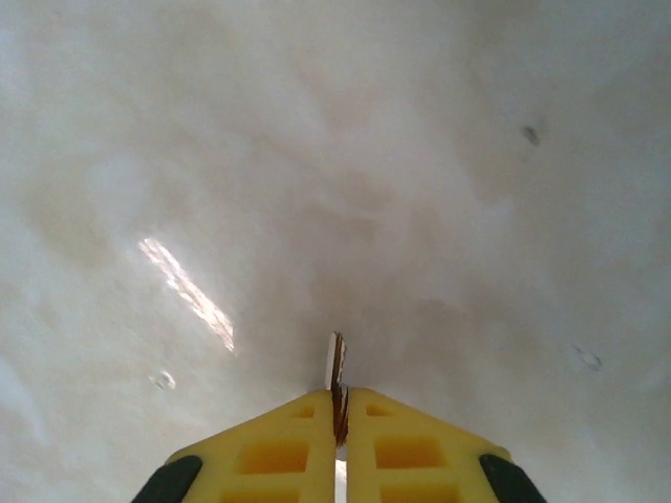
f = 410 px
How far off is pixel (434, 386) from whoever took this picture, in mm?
103 mm

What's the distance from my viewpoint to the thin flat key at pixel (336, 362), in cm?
10.1 cm

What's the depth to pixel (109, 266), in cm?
9.8 cm

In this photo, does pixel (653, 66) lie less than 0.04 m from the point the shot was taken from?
no

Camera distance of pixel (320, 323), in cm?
10.0 cm

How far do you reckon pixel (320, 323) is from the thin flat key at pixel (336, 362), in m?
0.011 m

